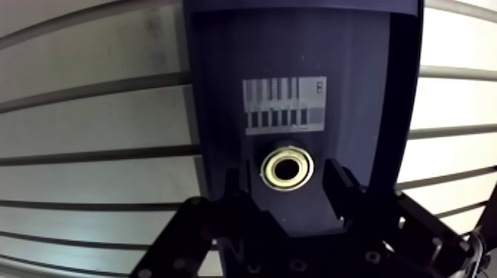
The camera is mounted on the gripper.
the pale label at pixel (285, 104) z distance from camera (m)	0.168
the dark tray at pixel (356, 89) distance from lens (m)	0.163
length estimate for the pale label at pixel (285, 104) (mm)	50
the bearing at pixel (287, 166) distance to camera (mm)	180
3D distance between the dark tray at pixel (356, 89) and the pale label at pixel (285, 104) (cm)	4.6
